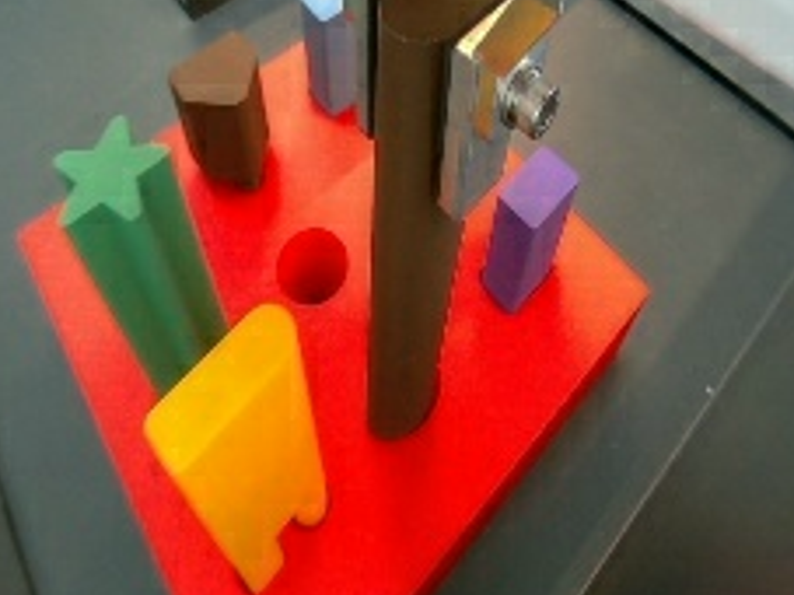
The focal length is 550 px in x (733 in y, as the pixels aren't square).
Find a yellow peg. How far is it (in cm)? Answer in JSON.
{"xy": [243, 442], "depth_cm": 14.2}
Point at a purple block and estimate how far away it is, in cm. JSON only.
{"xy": [529, 225], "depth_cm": 22.3}
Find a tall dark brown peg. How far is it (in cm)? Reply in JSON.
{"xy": [410, 208], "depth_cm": 15.1}
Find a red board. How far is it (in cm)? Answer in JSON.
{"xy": [480, 418], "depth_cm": 23.9}
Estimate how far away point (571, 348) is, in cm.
25.5
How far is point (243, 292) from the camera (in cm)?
26.6
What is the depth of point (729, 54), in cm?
41.3
